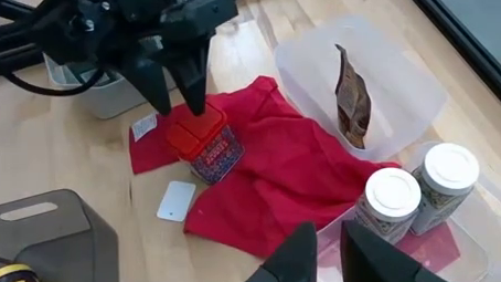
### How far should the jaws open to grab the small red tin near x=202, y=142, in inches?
2.5 in.

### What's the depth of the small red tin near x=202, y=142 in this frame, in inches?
14.5 in.

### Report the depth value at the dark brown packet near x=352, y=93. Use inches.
15.5 in.

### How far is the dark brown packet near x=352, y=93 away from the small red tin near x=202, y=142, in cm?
16.9 cm.

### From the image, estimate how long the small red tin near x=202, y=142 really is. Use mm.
90 mm.

